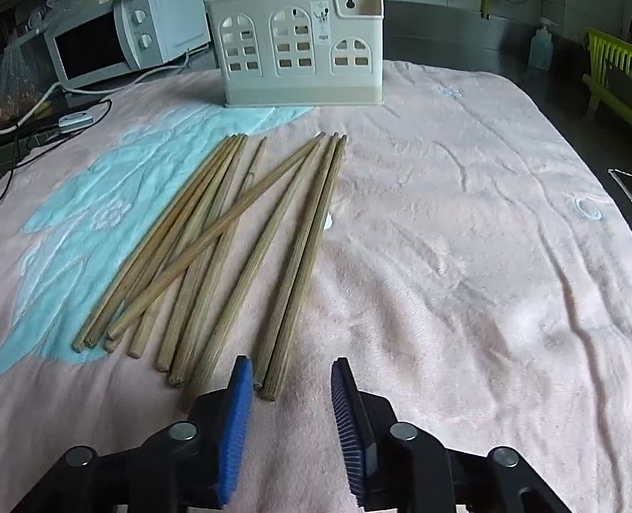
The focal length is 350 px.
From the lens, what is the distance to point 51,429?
122 millimetres

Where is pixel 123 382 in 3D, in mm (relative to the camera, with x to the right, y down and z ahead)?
(-95, 62, 145)

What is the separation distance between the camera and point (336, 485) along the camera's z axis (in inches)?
4.40

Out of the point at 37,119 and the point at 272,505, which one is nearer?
the point at 272,505

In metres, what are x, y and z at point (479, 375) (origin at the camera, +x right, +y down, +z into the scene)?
(0.077, 0.053, 0.141)

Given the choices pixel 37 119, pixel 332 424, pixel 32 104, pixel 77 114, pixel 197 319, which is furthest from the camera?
pixel 32 104

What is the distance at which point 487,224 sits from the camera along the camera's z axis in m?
0.214

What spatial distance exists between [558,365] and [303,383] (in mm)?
128

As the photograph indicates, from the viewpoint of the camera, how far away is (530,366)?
0.139 metres

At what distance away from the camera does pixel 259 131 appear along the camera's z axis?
1.092ft

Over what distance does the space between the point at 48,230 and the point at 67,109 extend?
0.719 metres

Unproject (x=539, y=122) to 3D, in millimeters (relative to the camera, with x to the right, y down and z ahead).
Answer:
(291, -177, 358)

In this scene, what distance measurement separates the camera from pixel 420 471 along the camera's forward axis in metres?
0.062

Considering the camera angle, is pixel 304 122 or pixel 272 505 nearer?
pixel 272 505

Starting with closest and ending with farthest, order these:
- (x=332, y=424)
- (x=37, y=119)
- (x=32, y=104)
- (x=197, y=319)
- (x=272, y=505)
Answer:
(x=272, y=505) → (x=332, y=424) → (x=197, y=319) → (x=37, y=119) → (x=32, y=104)

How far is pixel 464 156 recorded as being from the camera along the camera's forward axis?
11.01 inches

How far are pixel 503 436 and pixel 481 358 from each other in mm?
40

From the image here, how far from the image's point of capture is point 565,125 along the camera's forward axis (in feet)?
1.344

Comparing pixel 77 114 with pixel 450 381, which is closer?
pixel 450 381

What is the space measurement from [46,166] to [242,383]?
45.7 centimetres

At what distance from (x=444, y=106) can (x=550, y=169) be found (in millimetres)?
156

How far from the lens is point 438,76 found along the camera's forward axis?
477 mm

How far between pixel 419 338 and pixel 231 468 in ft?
0.369
